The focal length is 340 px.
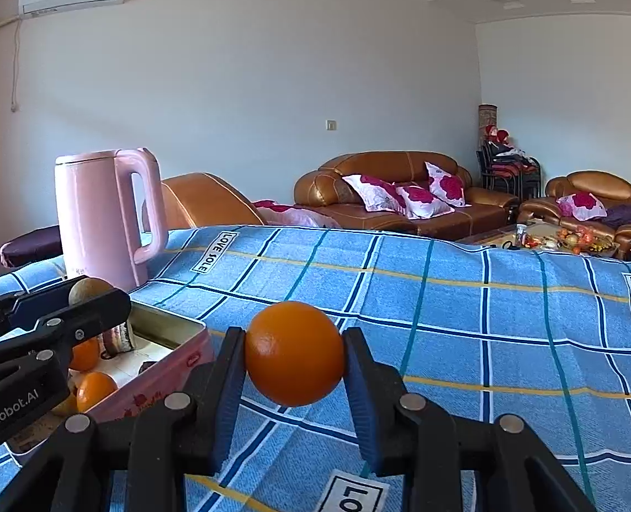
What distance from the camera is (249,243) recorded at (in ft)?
1.68

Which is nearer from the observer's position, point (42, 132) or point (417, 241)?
point (417, 241)

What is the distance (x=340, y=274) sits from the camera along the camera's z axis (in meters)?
0.43

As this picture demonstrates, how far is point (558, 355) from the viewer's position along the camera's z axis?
0.863 feet

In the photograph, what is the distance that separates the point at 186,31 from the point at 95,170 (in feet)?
7.40

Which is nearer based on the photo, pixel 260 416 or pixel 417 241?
pixel 260 416

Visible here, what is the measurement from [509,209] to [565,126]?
1463 mm

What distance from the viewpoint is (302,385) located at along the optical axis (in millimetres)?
104

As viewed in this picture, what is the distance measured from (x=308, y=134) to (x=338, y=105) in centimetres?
41.6

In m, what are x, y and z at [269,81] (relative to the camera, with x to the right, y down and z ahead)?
(-0.341, -1.366, 2.387)

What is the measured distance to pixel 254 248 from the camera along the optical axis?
50.1 cm

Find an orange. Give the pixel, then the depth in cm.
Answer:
(294, 355), 10.4 cm

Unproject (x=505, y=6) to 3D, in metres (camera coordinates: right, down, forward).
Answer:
(2.359, -2.948, 2.754)

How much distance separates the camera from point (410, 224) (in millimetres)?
2241

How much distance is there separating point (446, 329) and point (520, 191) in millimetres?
3646

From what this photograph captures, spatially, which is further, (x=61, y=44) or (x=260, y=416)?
(x=61, y=44)

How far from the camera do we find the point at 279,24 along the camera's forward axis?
228.9 cm

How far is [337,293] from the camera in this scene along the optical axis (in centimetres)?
40.4
